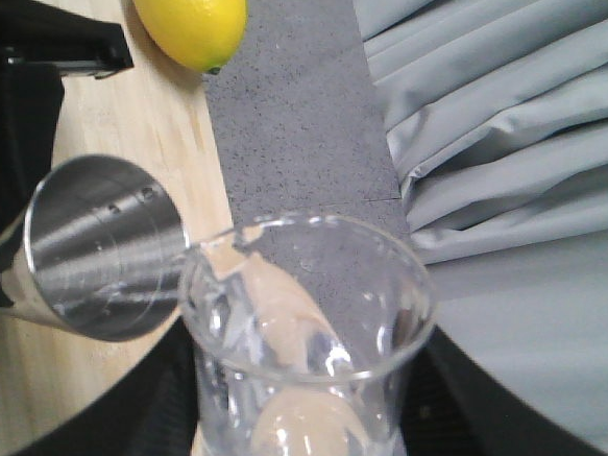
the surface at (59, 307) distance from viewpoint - 127 millimetres
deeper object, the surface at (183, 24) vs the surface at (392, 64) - The surface at (392, 64)
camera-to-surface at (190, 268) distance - 101 millimetres
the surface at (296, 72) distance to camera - 489 millimetres
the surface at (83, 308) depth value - 132 millimetres
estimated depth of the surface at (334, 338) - 131 millimetres
